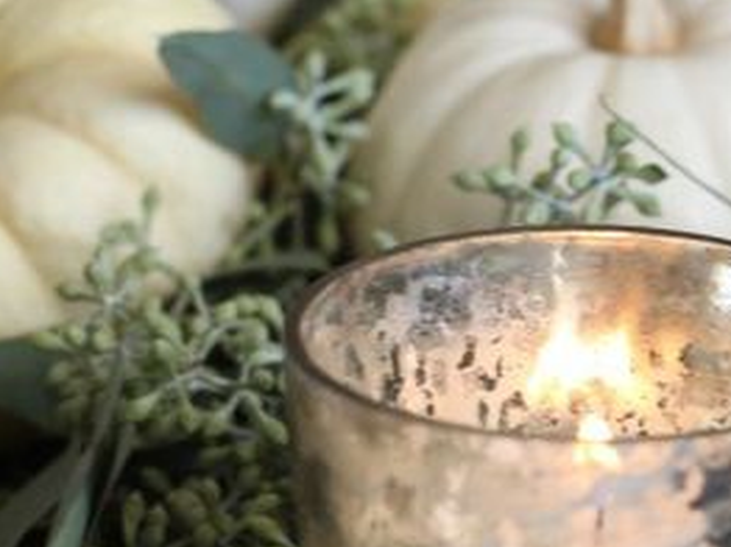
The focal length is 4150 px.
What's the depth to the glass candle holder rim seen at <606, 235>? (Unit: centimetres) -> Around 57.1 centimetres.
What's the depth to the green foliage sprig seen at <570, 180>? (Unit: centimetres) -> Around 60.6 centimetres.
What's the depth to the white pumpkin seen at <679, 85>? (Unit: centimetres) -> Around 65.0 centimetres.
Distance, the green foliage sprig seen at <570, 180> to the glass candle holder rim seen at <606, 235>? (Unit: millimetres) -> That's roughly 37 millimetres.
